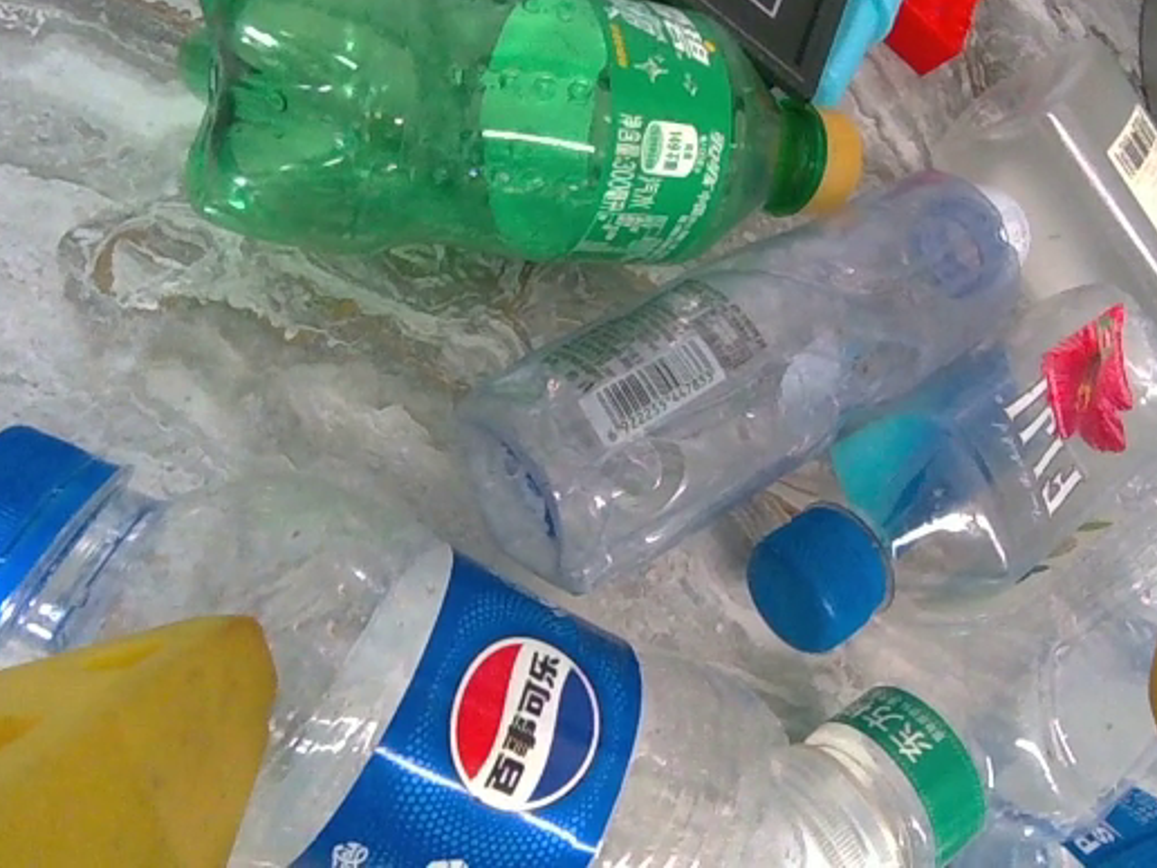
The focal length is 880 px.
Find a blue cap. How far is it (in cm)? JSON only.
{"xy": [821, 570], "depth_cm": 20.3}
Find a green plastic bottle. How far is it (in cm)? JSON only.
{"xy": [402, 99], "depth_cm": 15.3}
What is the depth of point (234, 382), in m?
0.182
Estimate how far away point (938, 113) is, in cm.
32.8
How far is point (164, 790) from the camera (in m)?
0.077
